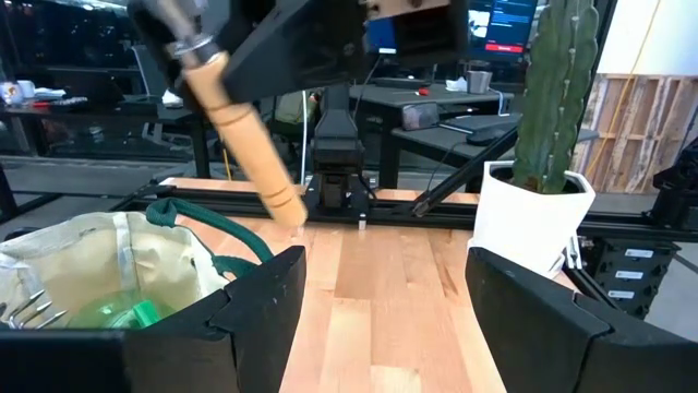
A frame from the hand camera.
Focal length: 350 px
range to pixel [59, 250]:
0.26 metres
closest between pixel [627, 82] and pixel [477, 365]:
pixel [477, 365]
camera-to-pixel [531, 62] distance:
0.43 metres
